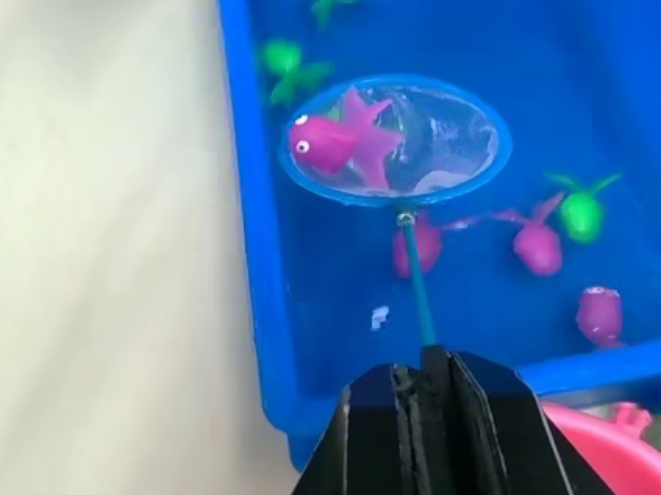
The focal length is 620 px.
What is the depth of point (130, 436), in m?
0.241
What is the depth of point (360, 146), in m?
0.222
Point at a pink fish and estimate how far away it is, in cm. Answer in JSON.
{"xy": [324, 144], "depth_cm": 20.5}
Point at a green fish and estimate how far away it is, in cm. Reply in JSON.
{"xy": [278, 55], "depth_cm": 31.2}
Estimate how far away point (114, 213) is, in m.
0.282
